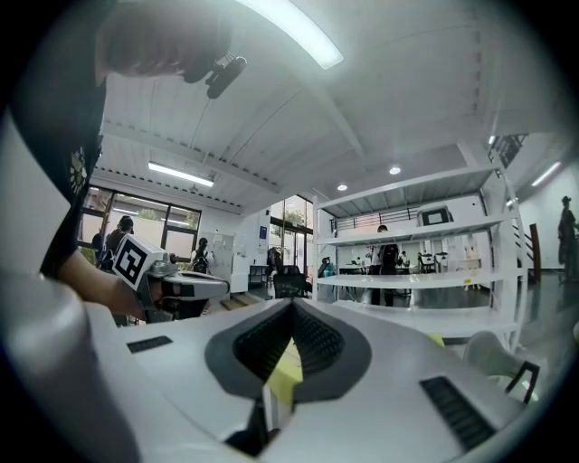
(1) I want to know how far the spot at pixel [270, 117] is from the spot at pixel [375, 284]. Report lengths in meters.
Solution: 2.197 meters
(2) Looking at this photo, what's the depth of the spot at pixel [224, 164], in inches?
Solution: 89.4 inches
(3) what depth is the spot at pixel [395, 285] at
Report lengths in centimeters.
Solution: 91.3 centimeters
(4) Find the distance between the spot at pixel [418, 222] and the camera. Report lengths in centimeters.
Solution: 102.5 centimeters
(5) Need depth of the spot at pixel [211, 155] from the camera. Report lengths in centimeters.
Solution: 204.2 centimeters
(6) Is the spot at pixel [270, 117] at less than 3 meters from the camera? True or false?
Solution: True
